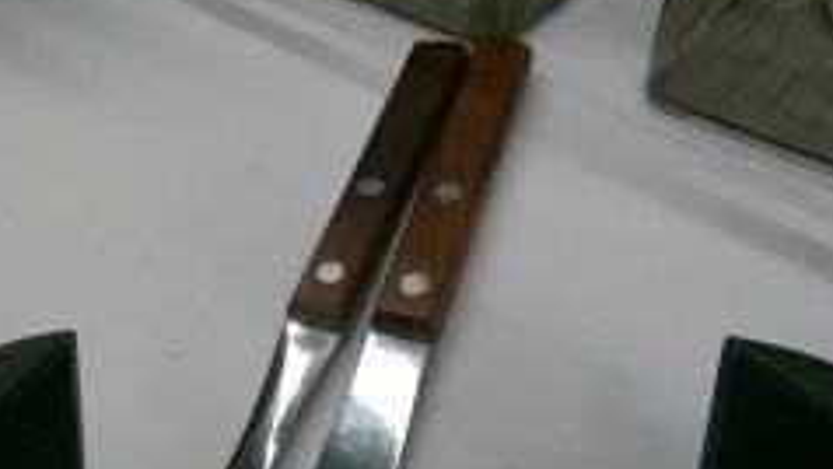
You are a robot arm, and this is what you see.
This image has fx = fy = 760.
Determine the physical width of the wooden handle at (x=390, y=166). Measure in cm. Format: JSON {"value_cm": 1.4}
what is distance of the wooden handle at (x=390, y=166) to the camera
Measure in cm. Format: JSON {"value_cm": 17.8}
